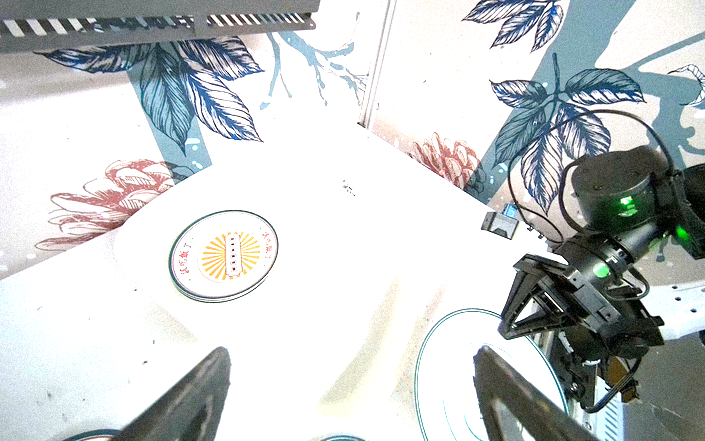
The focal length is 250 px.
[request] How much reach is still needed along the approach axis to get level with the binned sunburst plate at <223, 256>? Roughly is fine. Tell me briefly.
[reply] The binned sunburst plate at <223, 256>: 32cm.
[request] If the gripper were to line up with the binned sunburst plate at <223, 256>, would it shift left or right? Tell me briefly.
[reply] Left, judging by the image.
